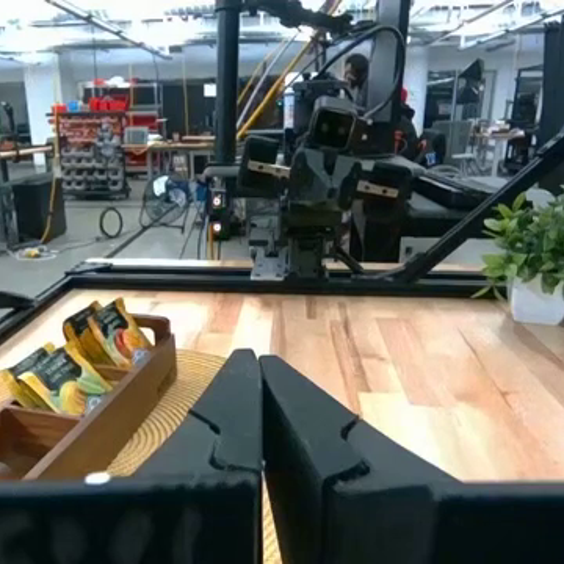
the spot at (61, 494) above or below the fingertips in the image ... below
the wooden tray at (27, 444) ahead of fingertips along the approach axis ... 212 mm
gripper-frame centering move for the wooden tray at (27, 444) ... left: 150 mm, down: 180 mm
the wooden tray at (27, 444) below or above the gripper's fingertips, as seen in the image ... below
